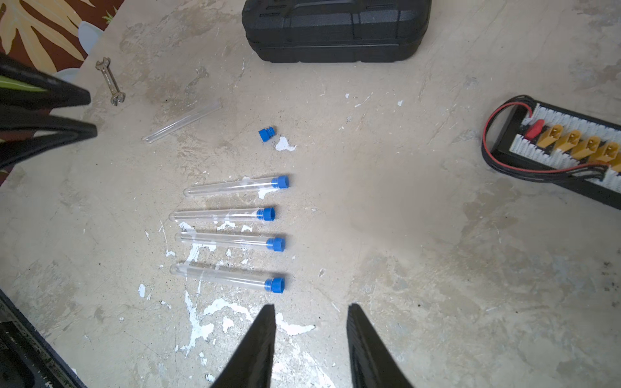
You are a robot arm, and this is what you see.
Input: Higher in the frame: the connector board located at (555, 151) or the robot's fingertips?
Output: The connector board located at (555, 151).
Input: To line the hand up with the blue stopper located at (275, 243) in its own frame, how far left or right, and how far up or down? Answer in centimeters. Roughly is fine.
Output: 4 centimeters left; 8 centimeters down.
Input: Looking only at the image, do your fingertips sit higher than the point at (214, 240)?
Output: No.
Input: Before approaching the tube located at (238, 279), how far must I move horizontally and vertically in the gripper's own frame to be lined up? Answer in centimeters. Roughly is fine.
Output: 9 centimeters left; 13 centimeters down.
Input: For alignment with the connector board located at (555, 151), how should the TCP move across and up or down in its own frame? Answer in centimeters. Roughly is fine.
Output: 24 centimeters right; 3 centimeters up.
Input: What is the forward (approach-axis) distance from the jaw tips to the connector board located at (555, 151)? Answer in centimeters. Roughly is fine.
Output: 15 centimeters.
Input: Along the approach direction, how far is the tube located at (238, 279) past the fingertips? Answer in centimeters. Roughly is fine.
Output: 14 centimeters.
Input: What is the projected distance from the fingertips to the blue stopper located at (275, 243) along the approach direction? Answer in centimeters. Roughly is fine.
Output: 14 centimeters.
